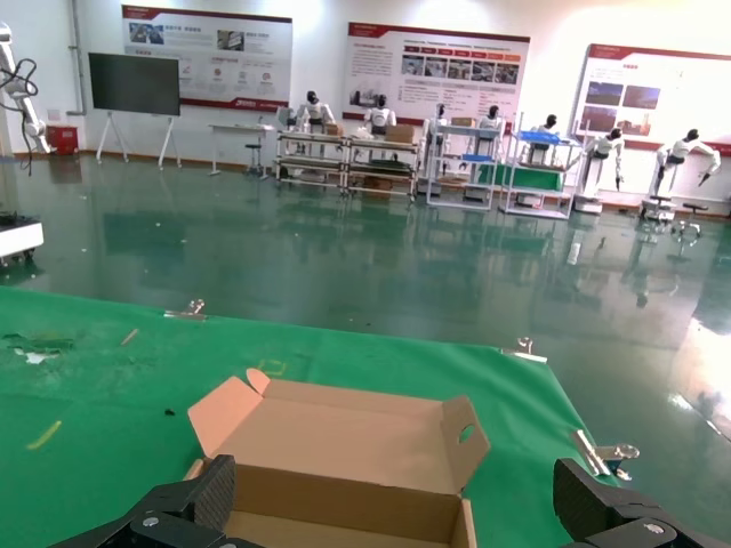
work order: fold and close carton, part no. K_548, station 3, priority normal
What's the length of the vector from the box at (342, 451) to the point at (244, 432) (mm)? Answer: About 110 mm.
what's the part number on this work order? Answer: K_548
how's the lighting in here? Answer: it's bright indoor light, with reflections on the shiny floor and some glare on the right.
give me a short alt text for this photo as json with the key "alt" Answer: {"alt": "an open cardboard box between black gripper fingers, with a row of humanoid robots along the far wall of a large room"}
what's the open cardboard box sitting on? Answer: a green cloth-covered table
